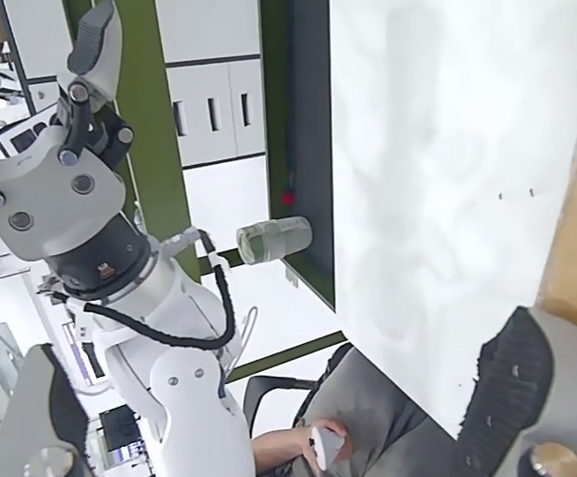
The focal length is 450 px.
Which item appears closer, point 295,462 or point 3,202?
point 3,202

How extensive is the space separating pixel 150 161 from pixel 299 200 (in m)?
0.50

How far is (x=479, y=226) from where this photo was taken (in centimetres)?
31.4

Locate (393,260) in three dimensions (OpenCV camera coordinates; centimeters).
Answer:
(9.6, 2.1, 42.0)

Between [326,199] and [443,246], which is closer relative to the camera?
[443,246]

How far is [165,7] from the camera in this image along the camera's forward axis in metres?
1.51

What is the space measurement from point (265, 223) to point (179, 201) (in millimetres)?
403

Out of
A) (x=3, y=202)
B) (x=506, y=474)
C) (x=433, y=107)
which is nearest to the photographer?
(x=506, y=474)

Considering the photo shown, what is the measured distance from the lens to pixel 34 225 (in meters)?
0.25

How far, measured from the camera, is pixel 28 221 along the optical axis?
246mm

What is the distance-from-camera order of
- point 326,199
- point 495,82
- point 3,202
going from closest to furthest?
point 3,202
point 495,82
point 326,199

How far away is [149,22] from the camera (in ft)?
1.45

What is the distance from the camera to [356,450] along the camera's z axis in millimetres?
708

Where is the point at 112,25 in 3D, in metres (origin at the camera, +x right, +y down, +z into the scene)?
(-0.087, -0.103, 0.237)

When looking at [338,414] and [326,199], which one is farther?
[326,199]

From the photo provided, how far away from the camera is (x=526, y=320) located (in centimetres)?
9.0

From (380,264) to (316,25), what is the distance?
1.542 feet

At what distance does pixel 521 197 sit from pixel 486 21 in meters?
0.10

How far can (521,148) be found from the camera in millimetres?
272

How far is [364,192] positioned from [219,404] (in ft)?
0.79

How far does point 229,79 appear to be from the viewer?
65.80 inches

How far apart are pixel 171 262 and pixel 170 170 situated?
0.21m

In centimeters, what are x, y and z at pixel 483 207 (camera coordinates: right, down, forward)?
(13.1, -2.1, 30.6)
